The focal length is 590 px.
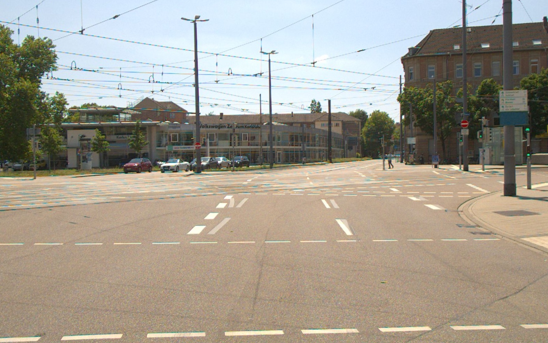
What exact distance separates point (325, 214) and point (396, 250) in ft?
20.9

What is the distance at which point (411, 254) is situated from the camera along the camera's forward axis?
9745 mm

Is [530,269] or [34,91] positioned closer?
[530,269]

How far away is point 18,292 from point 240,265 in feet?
10.0

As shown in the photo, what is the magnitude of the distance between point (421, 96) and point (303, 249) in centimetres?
7298

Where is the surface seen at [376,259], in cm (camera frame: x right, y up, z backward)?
(160, -131, -923)

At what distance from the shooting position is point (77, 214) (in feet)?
52.8

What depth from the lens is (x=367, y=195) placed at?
22647mm

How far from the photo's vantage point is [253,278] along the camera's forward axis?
7715mm

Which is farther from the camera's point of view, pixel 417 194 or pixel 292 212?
pixel 417 194

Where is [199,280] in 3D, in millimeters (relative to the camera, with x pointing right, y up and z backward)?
(-954, -1329, -7602)

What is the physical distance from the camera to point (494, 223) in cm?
1423

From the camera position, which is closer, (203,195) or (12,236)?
(12,236)

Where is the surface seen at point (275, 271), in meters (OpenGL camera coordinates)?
(0.02, -1.31, -8.17)

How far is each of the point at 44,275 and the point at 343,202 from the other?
13.1 m

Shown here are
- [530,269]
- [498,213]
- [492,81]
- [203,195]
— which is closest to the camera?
[530,269]

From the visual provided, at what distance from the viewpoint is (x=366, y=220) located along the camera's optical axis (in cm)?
1499

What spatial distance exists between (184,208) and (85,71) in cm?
1236

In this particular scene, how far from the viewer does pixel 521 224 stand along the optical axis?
1377 cm

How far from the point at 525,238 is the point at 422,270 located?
4505 mm

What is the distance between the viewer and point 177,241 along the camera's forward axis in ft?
37.0

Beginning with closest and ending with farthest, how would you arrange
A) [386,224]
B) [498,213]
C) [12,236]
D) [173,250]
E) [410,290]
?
[410,290] → [173,250] → [12,236] → [386,224] → [498,213]

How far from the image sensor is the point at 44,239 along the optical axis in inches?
451
